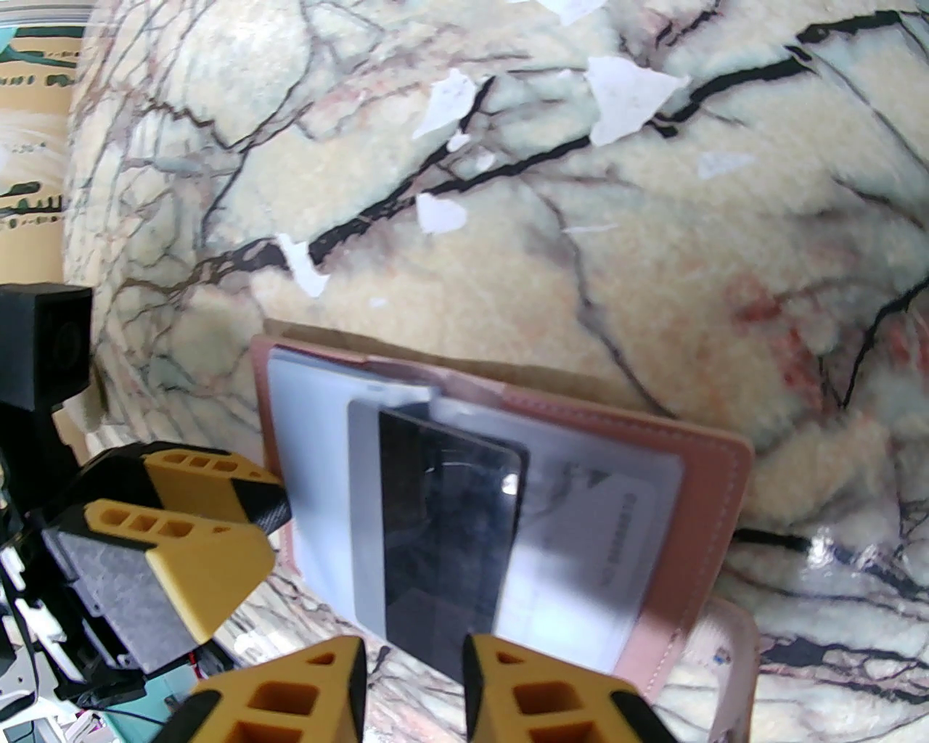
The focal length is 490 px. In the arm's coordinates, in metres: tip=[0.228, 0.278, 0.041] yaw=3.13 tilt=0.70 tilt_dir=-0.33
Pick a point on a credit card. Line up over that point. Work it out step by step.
Credit card: pixel (443, 530)
Spot straight below the gripper: (502, 552)
Error right in the image ~ -0.018 m
Error up in the image ~ 0.000 m
Image right, in the arm's axes = (cos(yaw), sin(yaw)) = (cos(3.13), sin(3.13)) = (-1.000, 0.012)
Image up, in the arm's axes = (-sin(yaw), cos(yaw)) = (-0.012, -1.000)
Move = error right * image right + error up * image up = -0.018 * (-1.000, 0.012) + 0.000 * (-0.012, -1.000) = (0.018, 0.000) m
New position = tip + move = (0.228, 0.278) + (0.018, 0.000) = (0.246, 0.278) m
Length of the move = sqrt(0.018**2 + 0.000**2) = 0.018 m
Lined up already (within 0.02 m)? 0.018 < 0.02, so yes
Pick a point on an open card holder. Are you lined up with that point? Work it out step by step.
Open card holder: pixel (700, 508)
Spot straight below the gripper: (502, 552)
Error right in the image ~ 0.043 m
Error up in the image ~ 0.023 m
Image right, in the arm's axes = (cos(yaw), sin(yaw)) = (cos(3.13), sin(3.13)) = (-1.000, 0.012)
Image up, in the arm's axes = (-sin(yaw), cos(yaw)) = (-0.012, -1.000)
Move = error right * image right + error up * image up = 0.043 * (-1.000, 0.012) + 0.023 * (-0.012, -1.000) = (-0.043, -0.022) m
New position = tip + move = (0.228, 0.278) + (-0.043, -0.022) = (0.185, 0.256) m
Length of the move = sqrt((-0.043)**2 + (-0.022)**2) = 0.048 m
Lined up (within 0.02 m)? 0.048 >= 0.02, so no
